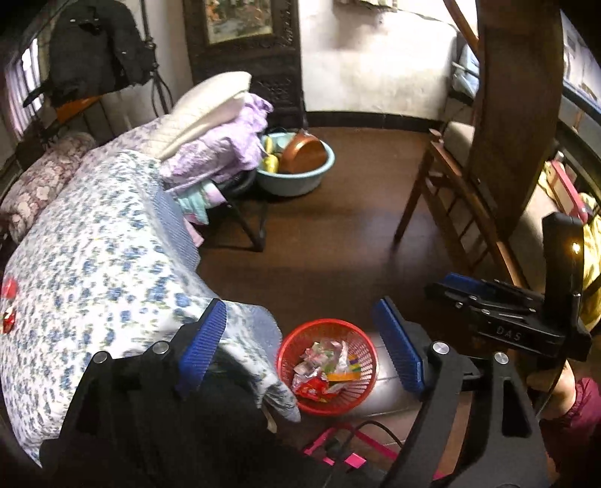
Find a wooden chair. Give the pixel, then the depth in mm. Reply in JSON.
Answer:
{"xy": [447, 210], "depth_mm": 487}

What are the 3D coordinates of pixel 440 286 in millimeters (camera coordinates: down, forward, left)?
(41, 175, -123)

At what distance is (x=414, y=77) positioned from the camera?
43.99 inches

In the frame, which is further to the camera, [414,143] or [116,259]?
[414,143]

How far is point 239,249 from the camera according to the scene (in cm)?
82.8

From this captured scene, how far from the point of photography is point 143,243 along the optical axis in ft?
0.684

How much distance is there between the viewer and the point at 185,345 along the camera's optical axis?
0.073m

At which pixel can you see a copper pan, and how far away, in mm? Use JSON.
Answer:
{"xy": [299, 167], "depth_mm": 886}

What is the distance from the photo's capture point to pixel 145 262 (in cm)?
19.3

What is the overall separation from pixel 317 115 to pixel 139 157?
123.0 cm

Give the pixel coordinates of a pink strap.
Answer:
[356,461]

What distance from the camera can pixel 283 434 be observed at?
44.8 cm

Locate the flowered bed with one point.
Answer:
[94,255]

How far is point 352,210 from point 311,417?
2.520 feet

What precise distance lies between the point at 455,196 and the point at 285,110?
3.230 ft

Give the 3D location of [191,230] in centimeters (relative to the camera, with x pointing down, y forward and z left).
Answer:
(-2.9, 62.8, 32.4)

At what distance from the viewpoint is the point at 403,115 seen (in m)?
1.347

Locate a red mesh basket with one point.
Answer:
(361,390)

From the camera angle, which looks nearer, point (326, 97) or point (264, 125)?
point (264, 125)

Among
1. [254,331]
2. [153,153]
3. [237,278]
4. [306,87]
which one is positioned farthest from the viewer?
[306,87]

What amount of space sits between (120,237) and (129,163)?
0.278 meters

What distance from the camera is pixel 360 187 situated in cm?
103.1
